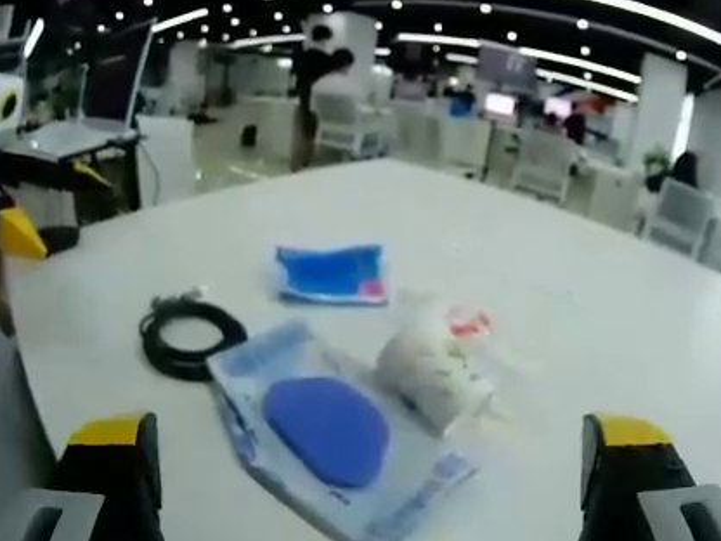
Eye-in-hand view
Measured from the camera, point (598, 163) is 261 centimetres away.
The z-distance from the camera to point (581, 328) is 42 centimetres.
Of point (475, 496) and point (584, 21), the one in front from the camera's view is point (475, 496).
Point (581, 328) and point (512, 71) sit about 324 centimetres from each other.
In camera coordinates, point (512, 71) has a depth of 282 centimetres.
